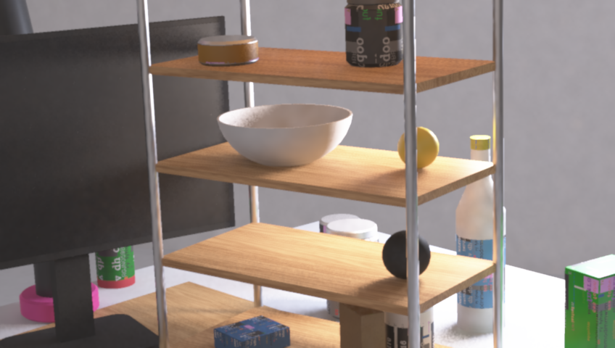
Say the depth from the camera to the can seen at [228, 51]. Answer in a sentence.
The depth is 1.71 meters.
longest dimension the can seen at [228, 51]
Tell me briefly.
0.08 meters end to end.
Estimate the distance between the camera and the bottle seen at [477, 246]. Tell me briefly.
About 1.87 meters.
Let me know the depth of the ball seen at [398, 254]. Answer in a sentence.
That's 1.64 meters.
